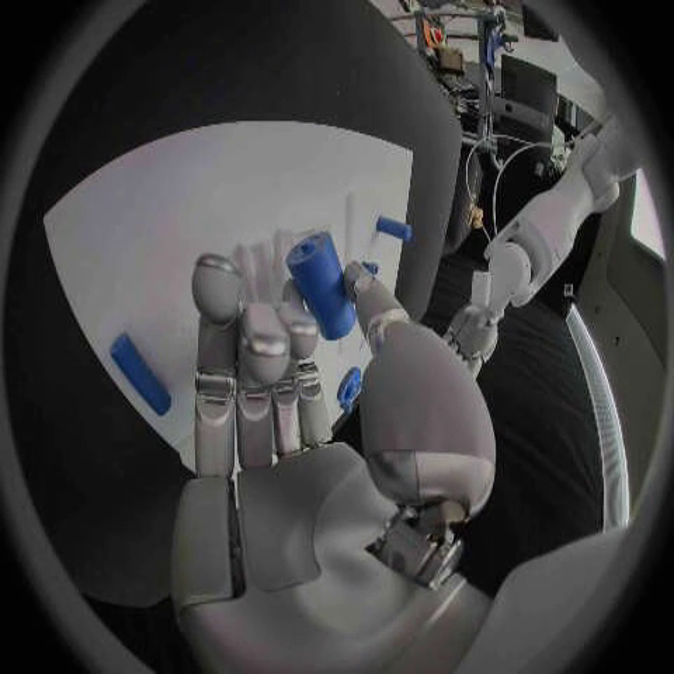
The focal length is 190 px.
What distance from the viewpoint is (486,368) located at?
1034mm

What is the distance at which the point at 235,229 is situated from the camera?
10.8cm

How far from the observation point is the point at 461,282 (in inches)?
68.16

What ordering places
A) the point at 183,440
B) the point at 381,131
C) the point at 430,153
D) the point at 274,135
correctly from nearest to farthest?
the point at 274,135, the point at 183,440, the point at 381,131, the point at 430,153

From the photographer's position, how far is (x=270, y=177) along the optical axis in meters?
0.109

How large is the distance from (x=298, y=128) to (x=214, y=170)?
0.218 feet

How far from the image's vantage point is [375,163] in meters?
0.174

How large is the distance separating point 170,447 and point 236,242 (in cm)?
14.8

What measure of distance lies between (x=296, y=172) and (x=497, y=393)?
1386mm

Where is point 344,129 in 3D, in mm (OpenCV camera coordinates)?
(13, -148, 132)

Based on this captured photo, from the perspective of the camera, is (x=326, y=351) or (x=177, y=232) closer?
(x=177, y=232)

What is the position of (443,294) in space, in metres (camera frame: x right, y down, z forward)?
(1.050, -0.319, 1.580)

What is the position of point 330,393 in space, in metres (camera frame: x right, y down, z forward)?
(0.000, 0.075, 0.307)

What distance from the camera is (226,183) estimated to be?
9.1 cm

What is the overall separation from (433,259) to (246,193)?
0.576 meters

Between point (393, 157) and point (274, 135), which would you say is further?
point (393, 157)

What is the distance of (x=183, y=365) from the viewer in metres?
0.112

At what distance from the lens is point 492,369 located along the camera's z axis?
40.34 inches

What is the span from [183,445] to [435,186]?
0.549m

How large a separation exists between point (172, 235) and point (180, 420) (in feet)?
0.375

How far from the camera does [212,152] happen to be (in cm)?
7.7

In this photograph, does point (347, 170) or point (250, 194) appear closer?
point (250, 194)

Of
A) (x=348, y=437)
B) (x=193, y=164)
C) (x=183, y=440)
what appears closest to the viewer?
(x=193, y=164)
